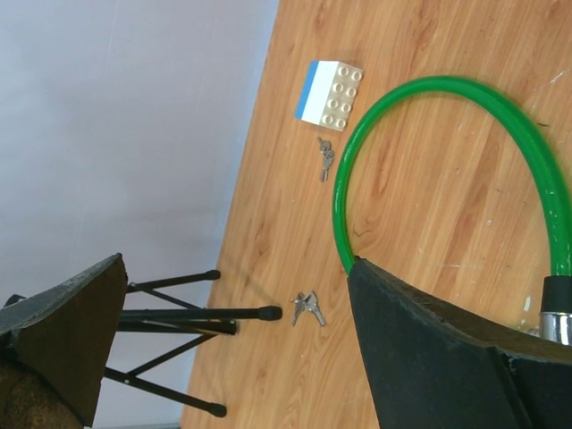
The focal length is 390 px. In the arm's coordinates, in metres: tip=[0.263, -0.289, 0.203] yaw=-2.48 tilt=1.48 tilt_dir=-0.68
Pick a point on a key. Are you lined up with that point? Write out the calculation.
Key: pixel (330, 152)
Going straight down, the gripper lands at: (540, 305)
Offset right in the image ~ -0.155 m
Offset up in the image ~ 0.194 m
Image right, in the arm's axes = (cos(yaw), sin(yaw)) = (cos(-2.48), sin(-2.48)) = (-0.789, -0.614)
Image up, in the arm's axes = (-sin(yaw), cos(yaw)) = (0.614, -0.789)
Move = offset right * image right + offset up * image up = -0.155 * (-0.789, -0.614) + 0.194 * (0.614, -0.789) = (0.241, -0.058) m
New position = tip + move = (0.263, -0.289) + (0.241, -0.058) = (0.504, -0.347) m
Distance to move = sqrt(0.241**2 + (-0.058)**2) = 0.248 m
Lined up (within 0.02 m)? 0.248 >= 0.02, so no
